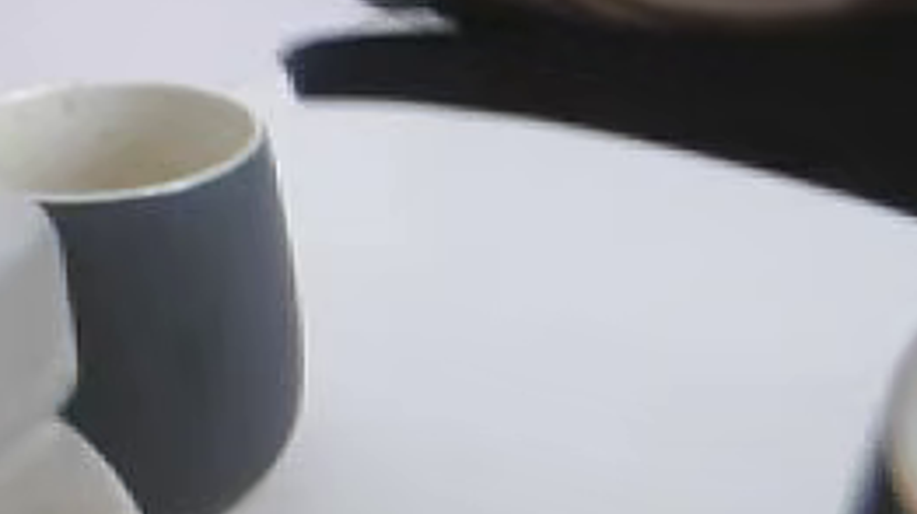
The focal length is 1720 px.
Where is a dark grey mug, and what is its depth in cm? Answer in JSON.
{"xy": [215, 382], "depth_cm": 38.1}
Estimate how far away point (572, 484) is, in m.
0.403
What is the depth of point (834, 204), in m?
0.546
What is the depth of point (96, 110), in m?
0.425
